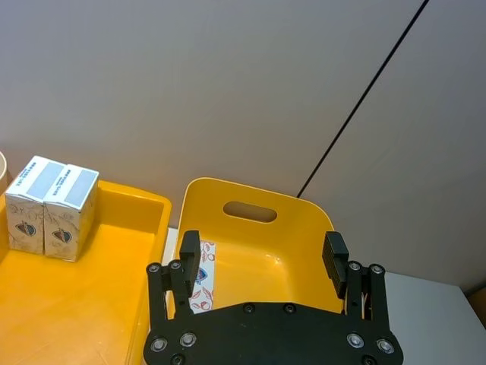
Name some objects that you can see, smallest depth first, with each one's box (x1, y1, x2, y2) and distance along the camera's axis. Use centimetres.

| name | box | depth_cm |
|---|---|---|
| small cardboard box | [5, 156, 65, 254] | 29.1 |
| small cardboard box | [44, 164, 99, 261] | 29.9 |
| yellow plastic tray | [0, 181, 171, 365] | 33.3 |
| white patterned box | [190, 241, 216, 314] | 39.2 |
| yellow plastic tray | [175, 178, 342, 313] | 47.8 |

